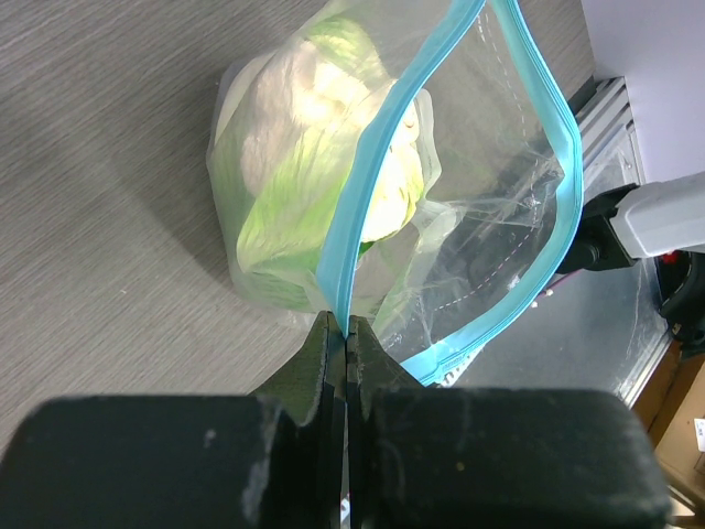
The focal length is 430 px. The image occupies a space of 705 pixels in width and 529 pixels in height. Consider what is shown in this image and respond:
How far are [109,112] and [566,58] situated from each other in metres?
0.540

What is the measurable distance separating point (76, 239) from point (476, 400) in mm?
325

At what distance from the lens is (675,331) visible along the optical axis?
88.8 cm

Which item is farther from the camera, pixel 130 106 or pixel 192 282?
pixel 192 282

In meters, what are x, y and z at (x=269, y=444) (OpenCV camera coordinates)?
(-0.007, 0.015, 0.036)

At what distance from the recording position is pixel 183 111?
0.314 m

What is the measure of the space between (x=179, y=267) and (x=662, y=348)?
0.975 meters

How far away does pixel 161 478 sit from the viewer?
0.030 meters

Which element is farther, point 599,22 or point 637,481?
point 599,22

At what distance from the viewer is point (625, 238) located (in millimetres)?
411

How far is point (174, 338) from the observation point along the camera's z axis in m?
0.339

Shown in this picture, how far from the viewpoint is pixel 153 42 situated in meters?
0.296

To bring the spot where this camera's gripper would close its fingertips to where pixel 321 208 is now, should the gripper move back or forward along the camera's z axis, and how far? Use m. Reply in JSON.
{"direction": "forward", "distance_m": 0.044}

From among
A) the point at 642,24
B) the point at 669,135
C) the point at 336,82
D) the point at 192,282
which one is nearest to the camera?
the point at 336,82

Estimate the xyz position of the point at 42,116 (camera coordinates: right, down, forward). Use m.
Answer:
(-0.196, -0.095, 0.269)

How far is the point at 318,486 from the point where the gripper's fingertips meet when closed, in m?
0.089

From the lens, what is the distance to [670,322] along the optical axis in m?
0.864

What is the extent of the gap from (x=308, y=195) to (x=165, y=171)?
174 millimetres

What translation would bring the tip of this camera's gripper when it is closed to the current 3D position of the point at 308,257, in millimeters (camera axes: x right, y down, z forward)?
(-17, -23, 45)

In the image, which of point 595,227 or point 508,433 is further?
point 595,227

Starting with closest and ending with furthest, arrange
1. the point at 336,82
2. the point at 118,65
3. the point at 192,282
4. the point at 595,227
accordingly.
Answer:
the point at 336,82 → the point at 118,65 → the point at 192,282 → the point at 595,227

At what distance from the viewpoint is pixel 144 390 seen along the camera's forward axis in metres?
0.333

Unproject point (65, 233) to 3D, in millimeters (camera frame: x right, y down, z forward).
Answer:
(-192, -23, 286)

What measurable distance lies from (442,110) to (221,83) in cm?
23.8

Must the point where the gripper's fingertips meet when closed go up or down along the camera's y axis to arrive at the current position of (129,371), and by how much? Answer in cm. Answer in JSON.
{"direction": "down", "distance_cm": 6.1}

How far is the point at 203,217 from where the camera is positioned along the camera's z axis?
335mm

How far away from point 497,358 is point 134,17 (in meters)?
0.532
